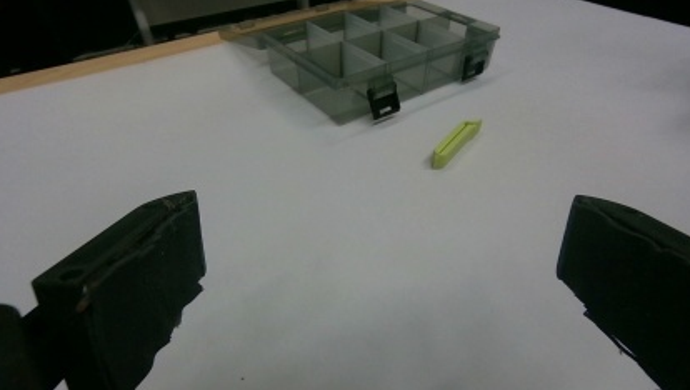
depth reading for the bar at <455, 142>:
10.5 inches.
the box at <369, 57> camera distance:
12.0 inches.
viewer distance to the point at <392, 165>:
10.4 inches.
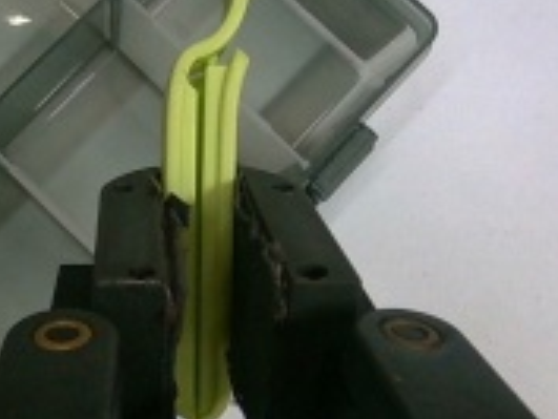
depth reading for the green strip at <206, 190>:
3.5 inches.
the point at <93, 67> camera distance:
7.6 inches.
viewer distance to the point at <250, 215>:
3.5 inches.
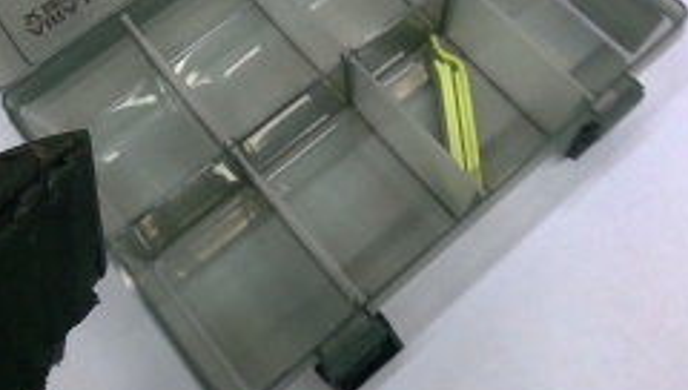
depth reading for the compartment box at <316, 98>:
8.3 inches.
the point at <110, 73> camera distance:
9.4 inches.
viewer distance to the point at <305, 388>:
8.5 inches.
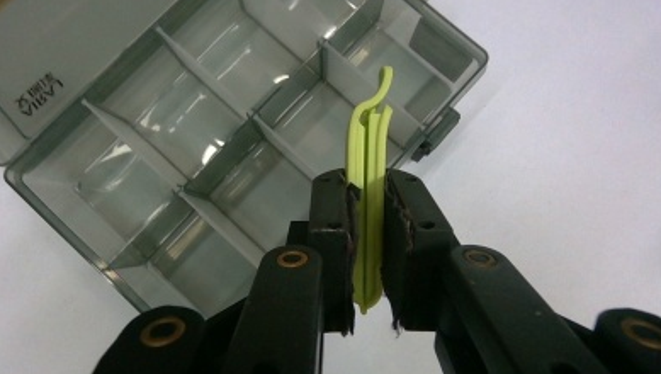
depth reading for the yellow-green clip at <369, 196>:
3.6 inches.
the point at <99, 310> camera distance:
7.7 inches.
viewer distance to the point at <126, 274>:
6.7 inches.
